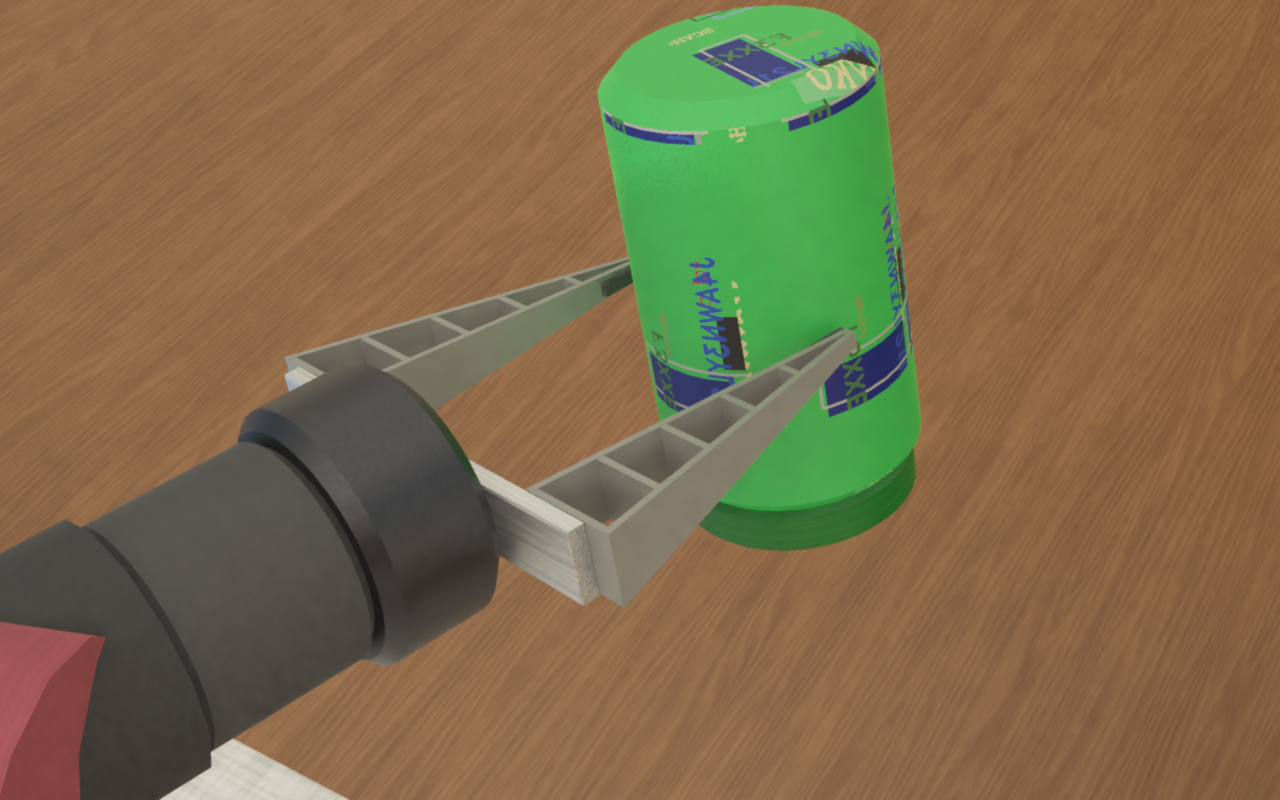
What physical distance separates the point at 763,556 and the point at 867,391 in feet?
4.11

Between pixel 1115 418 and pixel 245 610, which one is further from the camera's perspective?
pixel 1115 418

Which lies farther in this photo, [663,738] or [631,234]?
[663,738]

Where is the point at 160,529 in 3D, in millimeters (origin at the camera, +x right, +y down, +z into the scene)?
(-114, 31, 472)

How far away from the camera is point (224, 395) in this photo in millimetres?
1962

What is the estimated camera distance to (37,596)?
452 mm

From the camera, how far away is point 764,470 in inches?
22.92

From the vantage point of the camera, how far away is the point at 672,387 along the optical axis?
0.59 m

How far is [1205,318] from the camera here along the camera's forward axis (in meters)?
2.07

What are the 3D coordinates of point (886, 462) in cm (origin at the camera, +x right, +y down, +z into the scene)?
(7.4, 1.9, 59.2)

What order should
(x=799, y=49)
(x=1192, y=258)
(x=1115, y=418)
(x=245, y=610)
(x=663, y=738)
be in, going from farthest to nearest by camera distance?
(x=1192, y=258) → (x=1115, y=418) → (x=663, y=738) → (x=799, y=49) → (x=245, y=610)

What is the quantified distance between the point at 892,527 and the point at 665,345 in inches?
51.08

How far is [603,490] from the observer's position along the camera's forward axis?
51.3 cm

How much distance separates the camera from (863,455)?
585 millimetres

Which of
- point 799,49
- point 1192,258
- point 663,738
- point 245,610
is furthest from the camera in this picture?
point 1192,258

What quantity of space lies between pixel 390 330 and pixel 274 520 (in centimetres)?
12.3

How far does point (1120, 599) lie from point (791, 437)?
1286 millimetres

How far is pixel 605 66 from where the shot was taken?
7.850 ft

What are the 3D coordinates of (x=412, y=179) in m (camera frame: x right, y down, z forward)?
(-0.255, -0.247, 2.223)

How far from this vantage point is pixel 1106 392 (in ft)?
6.52

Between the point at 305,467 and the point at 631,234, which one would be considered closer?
the point at 305,467

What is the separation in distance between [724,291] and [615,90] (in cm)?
6.3

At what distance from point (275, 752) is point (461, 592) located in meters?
1.20
